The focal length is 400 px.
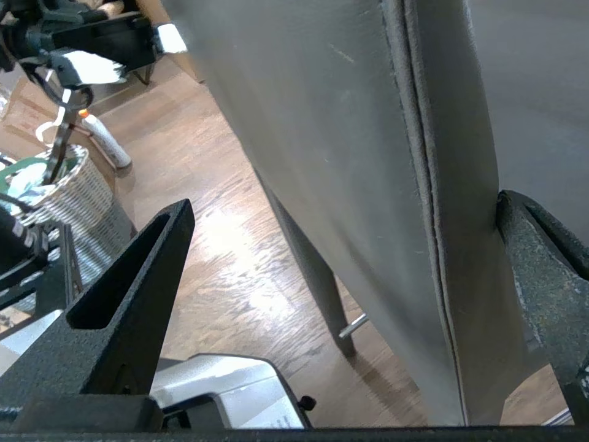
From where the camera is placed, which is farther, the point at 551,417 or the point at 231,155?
the point at 231,155

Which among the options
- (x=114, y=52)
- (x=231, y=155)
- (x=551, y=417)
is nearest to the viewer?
(x=114, y=52)

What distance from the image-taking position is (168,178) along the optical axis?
153.7cm

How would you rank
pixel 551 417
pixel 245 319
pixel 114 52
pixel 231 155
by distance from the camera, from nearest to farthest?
pixel 114 52
pixel 551 417
pixel 245 319
pixel 231 155

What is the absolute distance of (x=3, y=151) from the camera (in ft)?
3.637

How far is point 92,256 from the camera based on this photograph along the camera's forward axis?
1028mm

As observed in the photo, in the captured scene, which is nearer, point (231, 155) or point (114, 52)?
point (114, 52)

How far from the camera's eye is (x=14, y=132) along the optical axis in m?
1.148

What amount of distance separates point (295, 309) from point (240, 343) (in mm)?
153

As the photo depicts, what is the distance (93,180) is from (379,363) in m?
0.803

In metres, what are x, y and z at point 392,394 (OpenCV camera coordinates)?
(0.186, 0.329, 0.731)

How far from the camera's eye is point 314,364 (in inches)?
32.40

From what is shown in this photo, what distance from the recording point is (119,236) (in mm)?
1091

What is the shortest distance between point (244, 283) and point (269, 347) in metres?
0.209

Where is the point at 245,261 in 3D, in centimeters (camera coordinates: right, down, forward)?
(-13.6, 11.4, 110.0)

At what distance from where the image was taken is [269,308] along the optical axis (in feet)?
3.168

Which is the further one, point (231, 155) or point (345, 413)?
point (231, 155)

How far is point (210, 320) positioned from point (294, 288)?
23.1cm

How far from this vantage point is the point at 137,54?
1.541 ft

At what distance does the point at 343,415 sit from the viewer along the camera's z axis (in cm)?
73.5

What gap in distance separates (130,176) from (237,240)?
736mm

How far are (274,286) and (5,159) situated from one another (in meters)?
0.790

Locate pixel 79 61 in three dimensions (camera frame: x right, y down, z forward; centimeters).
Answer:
(-24.4, -18.1, 45.5)
